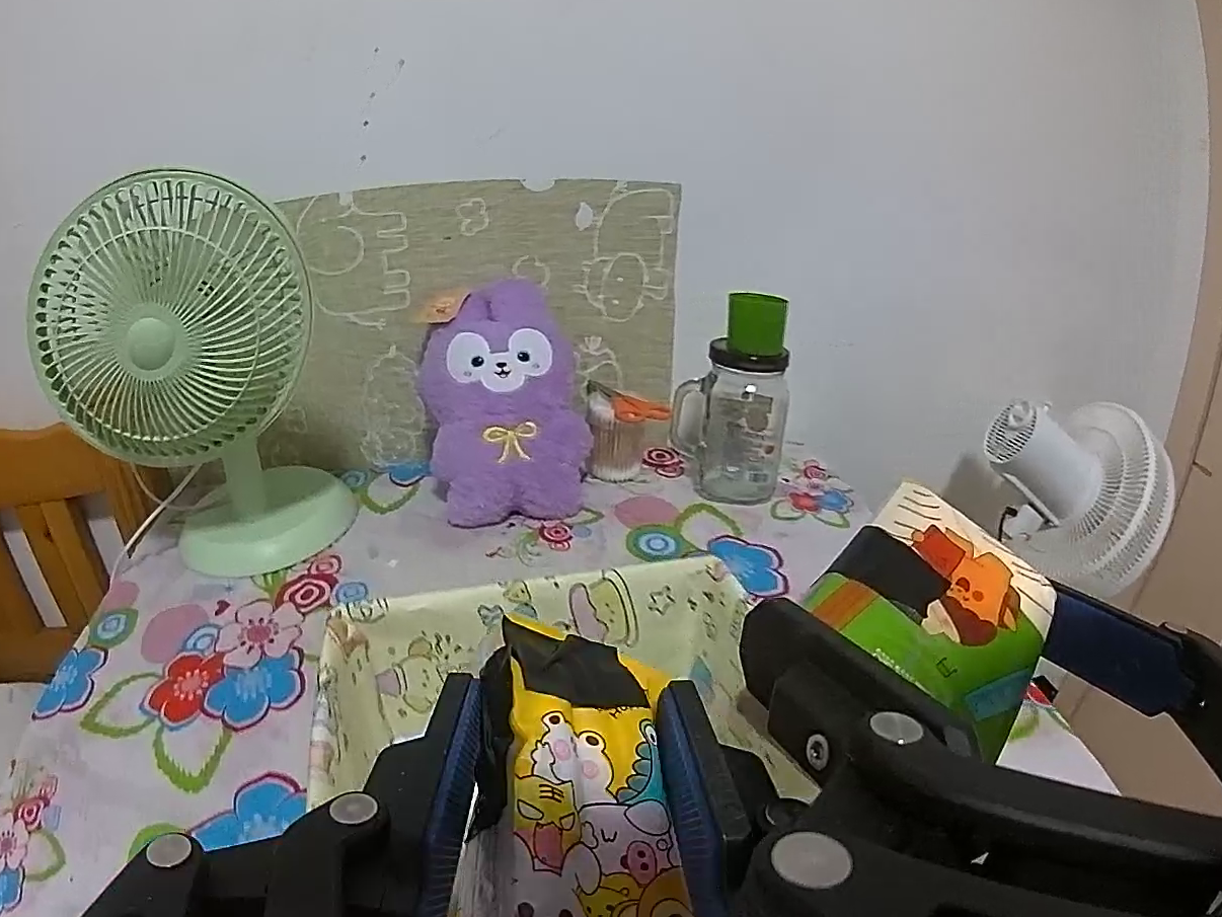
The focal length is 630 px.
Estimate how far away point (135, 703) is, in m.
0.336
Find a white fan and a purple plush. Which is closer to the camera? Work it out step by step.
White fan: at (1095, 475), depth ≈ 56.6 cm
Purple plush: at (499, 370), depth ≈ 51.2 cm
Compare the depths: 51.2 < 56.6
Closer: purple plush
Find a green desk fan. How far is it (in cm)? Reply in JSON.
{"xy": [172, 288], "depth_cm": 31.0}
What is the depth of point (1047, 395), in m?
0.728
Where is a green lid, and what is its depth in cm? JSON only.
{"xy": [758, 319], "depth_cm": 48.1}
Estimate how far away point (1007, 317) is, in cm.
65.6
